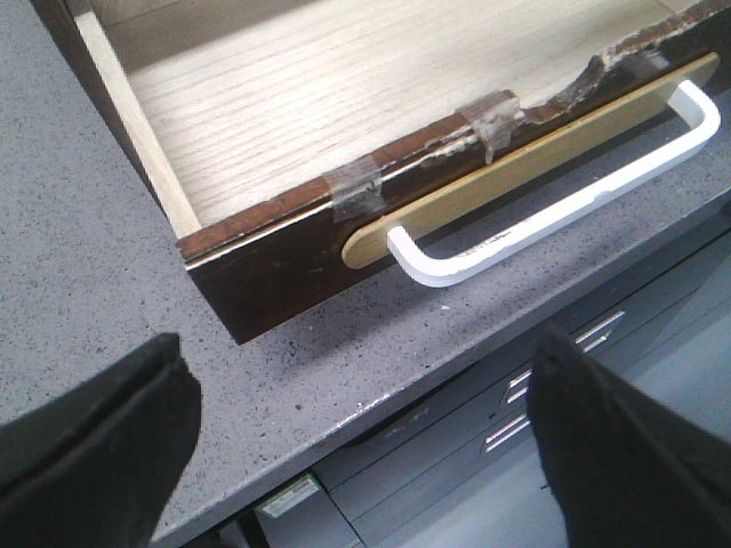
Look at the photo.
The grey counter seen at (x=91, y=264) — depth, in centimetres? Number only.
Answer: 41
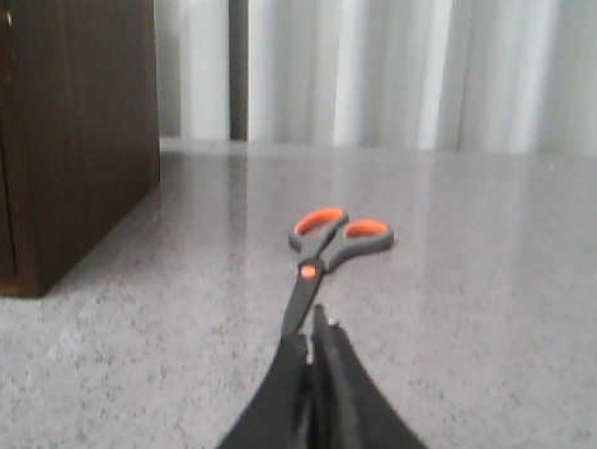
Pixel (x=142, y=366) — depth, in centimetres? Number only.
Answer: 32
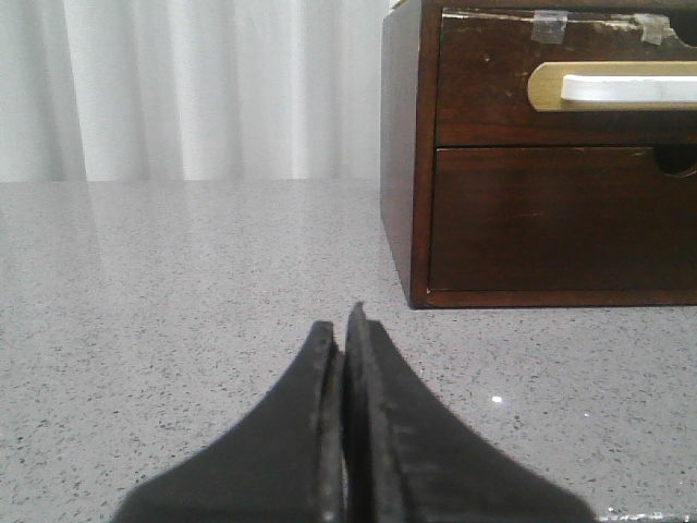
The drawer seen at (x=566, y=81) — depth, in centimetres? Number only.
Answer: 32
